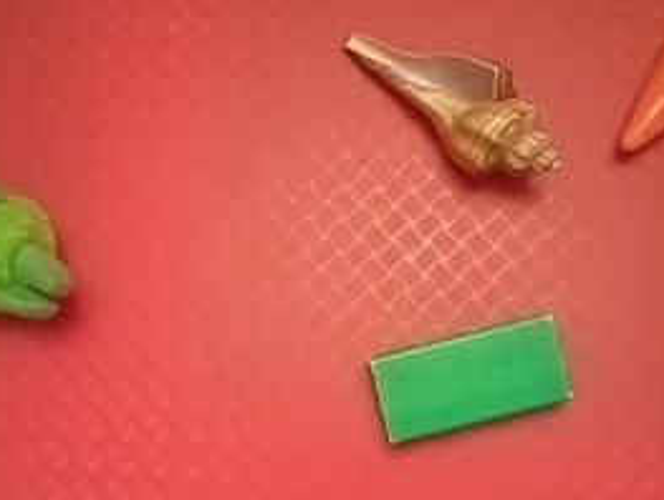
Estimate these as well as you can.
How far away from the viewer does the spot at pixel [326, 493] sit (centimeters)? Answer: 27.9 cm
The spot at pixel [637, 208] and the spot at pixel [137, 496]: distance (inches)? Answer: 7.9 in
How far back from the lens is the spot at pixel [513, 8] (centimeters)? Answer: 31.4 cm
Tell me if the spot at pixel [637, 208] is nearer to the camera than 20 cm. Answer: no
